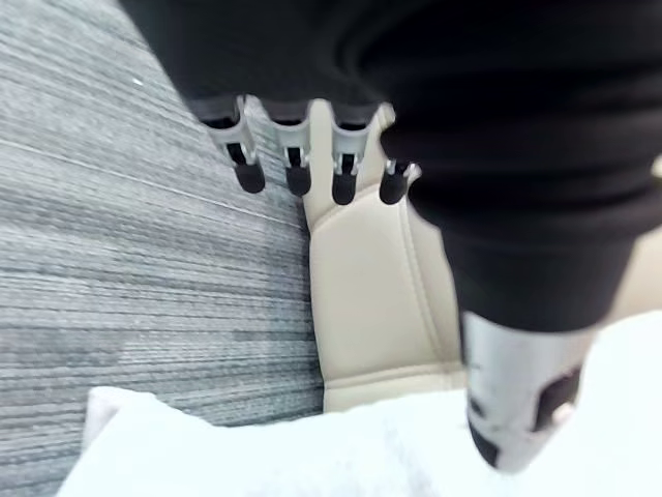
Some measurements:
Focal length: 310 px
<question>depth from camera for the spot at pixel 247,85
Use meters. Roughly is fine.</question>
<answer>0.07 m from the camera.</answer>
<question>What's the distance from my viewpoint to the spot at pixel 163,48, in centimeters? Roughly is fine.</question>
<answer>The camera is 6 cm from the spot at pixel 163,48.</answer>
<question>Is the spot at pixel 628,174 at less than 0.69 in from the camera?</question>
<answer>no</answer>
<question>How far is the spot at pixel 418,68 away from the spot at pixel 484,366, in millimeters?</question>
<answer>approx 61 mm</answer>
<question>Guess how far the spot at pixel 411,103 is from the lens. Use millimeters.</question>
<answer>About 52 mm from the camera.</answer>
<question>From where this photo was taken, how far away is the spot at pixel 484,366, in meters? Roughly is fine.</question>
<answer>0.07 m from the camera.</answer>
